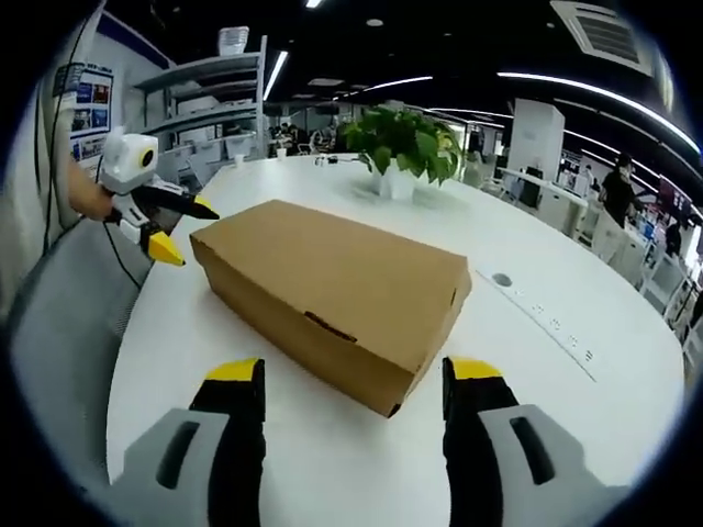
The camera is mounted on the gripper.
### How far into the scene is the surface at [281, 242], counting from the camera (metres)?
approximately 0.227 metres

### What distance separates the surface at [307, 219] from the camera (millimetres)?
approximately 279 millimetres

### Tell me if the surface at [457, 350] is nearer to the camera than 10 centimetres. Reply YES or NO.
NO

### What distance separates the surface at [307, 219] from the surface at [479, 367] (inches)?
approximately 9.7 inches

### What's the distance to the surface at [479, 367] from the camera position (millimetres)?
approximately 84 millimetres

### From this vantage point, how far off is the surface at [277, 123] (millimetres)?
approximately 5503 millimetres

